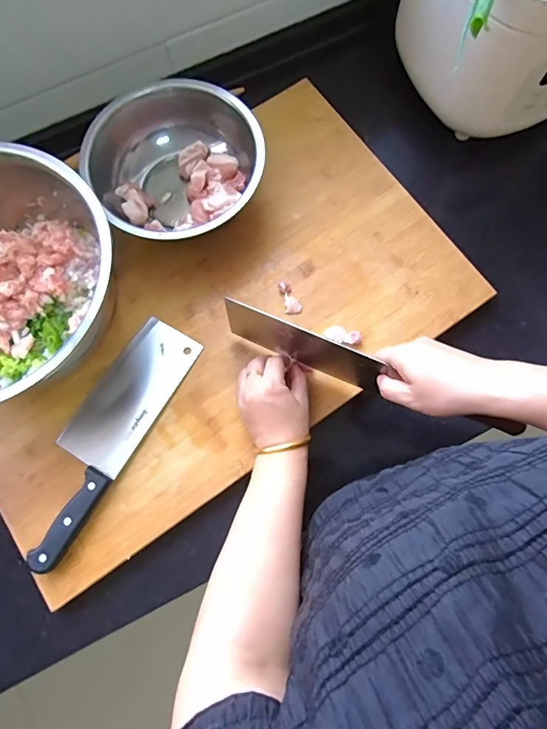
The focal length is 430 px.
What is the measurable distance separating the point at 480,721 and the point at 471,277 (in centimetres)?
46.6

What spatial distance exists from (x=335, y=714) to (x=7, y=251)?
1.626ft

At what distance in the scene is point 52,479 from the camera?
1.537 feet

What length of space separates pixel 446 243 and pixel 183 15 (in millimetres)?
428

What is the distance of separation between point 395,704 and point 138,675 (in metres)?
1.474

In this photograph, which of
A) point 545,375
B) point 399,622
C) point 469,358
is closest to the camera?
point 399,622

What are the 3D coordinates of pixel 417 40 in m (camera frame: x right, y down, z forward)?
(0.172, -0.388, 0.518)

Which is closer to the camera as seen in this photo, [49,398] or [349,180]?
[49,398]

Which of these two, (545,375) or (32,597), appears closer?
(545,375)

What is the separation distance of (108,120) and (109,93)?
99mm

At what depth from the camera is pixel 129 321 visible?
51.3 centimetres

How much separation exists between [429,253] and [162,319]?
0.327m

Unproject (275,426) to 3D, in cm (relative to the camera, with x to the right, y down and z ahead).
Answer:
(0.2, 5.9, 41.7)

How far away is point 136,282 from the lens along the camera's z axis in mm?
525

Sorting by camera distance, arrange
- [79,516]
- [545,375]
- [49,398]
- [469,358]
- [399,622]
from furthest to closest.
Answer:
[49,398] → [79,516] → [469,358] → [545,375] → [399,622]

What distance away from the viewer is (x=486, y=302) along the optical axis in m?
0.504

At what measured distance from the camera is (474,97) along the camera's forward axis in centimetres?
50.0

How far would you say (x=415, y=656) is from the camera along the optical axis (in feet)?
0.519

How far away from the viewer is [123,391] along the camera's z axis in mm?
492

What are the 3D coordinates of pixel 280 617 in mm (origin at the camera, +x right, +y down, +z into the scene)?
(5, 175, 299)

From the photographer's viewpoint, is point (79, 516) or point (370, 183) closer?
point (79, 516)

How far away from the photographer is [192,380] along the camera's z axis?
1.619ft

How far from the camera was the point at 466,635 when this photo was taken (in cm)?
15.1
